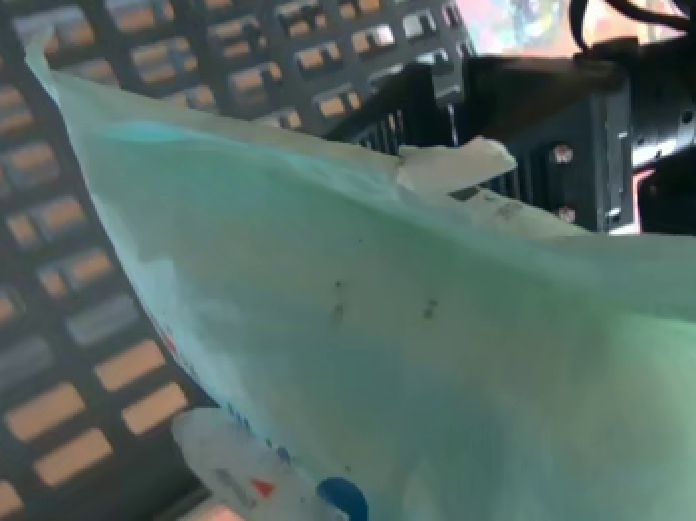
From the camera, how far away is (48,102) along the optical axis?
0.269m

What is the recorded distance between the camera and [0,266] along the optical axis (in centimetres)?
26.4

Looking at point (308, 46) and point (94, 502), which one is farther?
point (308, 46)

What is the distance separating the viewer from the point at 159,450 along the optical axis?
29.2 centimetres

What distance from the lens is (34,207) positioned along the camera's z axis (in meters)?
0.268

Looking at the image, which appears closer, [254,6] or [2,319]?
[2,319]

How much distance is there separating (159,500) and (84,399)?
5.7 cm

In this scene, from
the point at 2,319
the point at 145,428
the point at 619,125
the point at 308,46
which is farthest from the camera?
the point at 308,46

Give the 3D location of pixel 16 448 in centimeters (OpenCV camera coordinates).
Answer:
(-12.8, 7.4, 26.8)

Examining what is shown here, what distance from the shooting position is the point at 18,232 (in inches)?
10.46

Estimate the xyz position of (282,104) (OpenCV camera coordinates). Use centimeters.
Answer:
(-3.0, -7.5, 31.5)

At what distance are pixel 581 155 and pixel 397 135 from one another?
4.37 inches

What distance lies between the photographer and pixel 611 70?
0.207 m

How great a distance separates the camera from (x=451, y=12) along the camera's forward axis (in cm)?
36.7

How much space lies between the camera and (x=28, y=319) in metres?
0.268

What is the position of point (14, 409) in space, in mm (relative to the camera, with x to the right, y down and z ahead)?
(-128, 58, 267)

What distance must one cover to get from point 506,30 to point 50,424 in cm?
76.0

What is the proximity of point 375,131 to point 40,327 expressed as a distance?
0.159 m

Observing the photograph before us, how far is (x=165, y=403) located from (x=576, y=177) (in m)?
0.199

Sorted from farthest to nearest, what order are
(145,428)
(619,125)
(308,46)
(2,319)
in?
(308,46)
(145,428)
(2,319)
(619,125)

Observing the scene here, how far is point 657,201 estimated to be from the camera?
11.58 inches

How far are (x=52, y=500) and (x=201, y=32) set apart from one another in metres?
0.208

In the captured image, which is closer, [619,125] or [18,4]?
[619,125]
